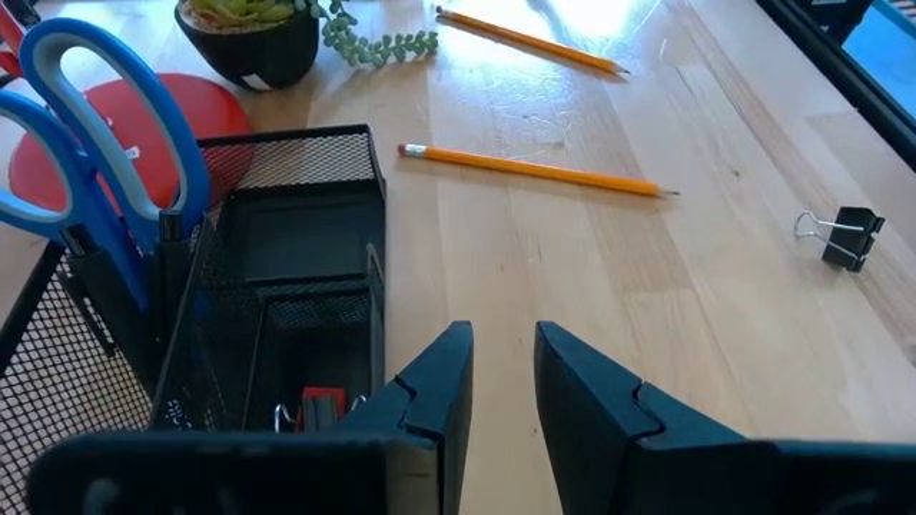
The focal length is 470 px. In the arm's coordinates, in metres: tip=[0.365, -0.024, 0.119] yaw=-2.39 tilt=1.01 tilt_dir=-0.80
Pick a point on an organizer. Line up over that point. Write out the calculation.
Organizer: pixel (308, 236)
Going straight down, the gripper lands at: (491, 474)
Offset right in the image ≈ -0.108 m
Offset up in the image ≈ 0.134 m
Image right, in the arm's axes = (cos(yaw), sin(yaw)) = (cos(-2.39), sin(-2.39)) = (-0.731, -0.683)
Image up, in the arm's axes = (-sin(yaw), cos(yaw)) = (0.683, -0.731)
Move = offset right · image right + offset up · image up = -0.108 · (-0.731, -0.683) + 0.134 · (0.683, -0.731) = (0.170, -0.024) m
New position = tip + move = (0.365, -0.024) + (0.170, -0.024) = (0.535, -0.048) m
Distance to move = √(0.170² + (-0.024)²) = 0.172 m
Lined up already (within 0.02 m)? 0.172 ≥ 0.02, so no
